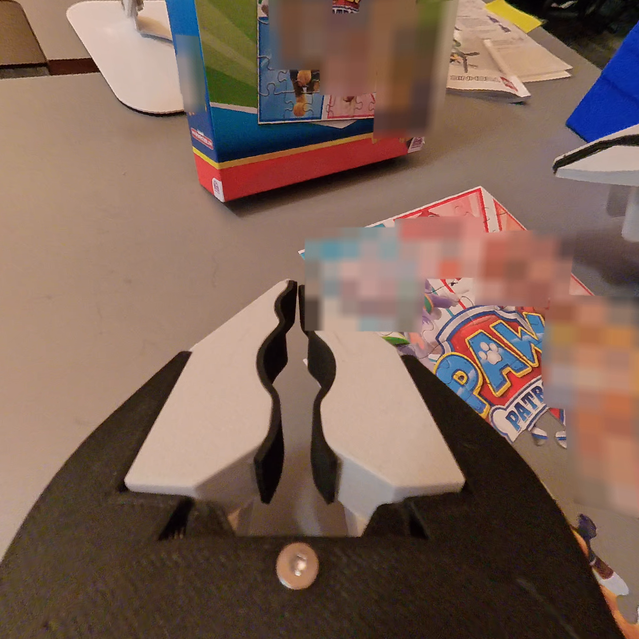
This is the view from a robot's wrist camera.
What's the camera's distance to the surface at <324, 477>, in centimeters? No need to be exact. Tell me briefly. In camera coordinates, the surface at <324, 477> has a depth of 8 centimeters.
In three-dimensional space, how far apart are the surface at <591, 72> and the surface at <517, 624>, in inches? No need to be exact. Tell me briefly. The distance separating the surface at <591, 72> and the surface at <517, 624> is roughly 28 inches.
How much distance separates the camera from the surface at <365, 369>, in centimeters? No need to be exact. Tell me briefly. The camera sees the surface at <365, 369> at a depth of 9 centimeters.
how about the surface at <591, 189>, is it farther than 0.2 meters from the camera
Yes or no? Yes
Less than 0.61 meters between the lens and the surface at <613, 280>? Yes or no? Yes
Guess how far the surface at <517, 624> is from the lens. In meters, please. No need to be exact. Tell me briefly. The surface at <517, 624> appears at a camera distance of 0.05 meters.
